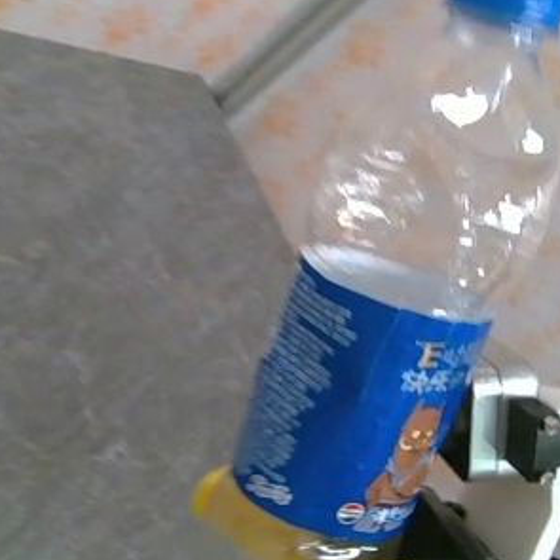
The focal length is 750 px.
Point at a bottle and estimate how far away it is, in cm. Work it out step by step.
Position in the image: (433, 198)
Opposite edges: (312, 218), (505, 293)
Apparent size = sqrt((505 - 312)^2 + (293 - 218)^2) = 207 px
True size ≈ 5.6 cm
Distance = focal length * true size / apparent size = 750 * 5.6 / 207 = 20.3 cm
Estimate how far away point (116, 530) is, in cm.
47.0
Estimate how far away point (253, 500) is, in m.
0.23
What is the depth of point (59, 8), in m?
0.64
